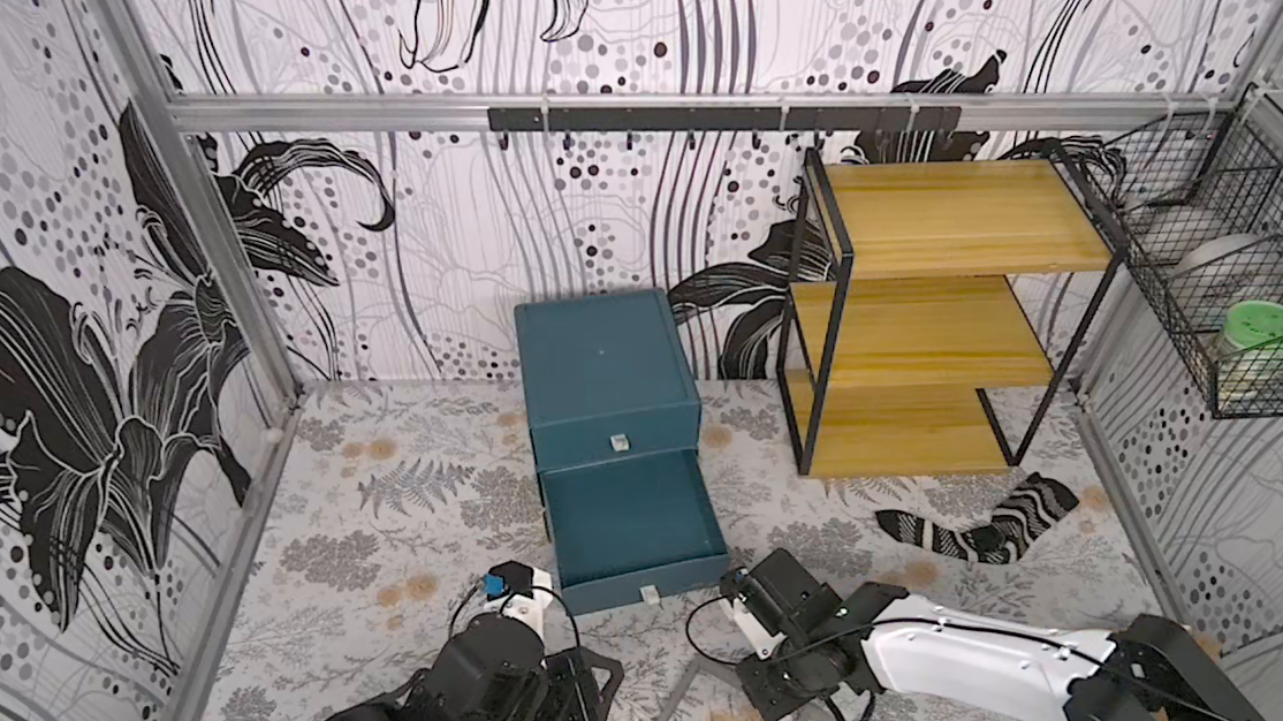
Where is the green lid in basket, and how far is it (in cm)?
(1247, 324), 80.9 cm
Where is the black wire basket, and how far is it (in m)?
(1267, 278), 0.910 m
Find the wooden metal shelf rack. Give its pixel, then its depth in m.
(935, 313), 1.084 m
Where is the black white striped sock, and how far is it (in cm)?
(1034, 500), 107.3 cm
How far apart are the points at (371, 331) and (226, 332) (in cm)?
18.7
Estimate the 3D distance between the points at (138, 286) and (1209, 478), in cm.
125.7
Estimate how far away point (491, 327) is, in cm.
119.5
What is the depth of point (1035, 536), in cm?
105.9
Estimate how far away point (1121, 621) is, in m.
0.984
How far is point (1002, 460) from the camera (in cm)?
113.3
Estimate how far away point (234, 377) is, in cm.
113.7
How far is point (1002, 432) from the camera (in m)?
1.167
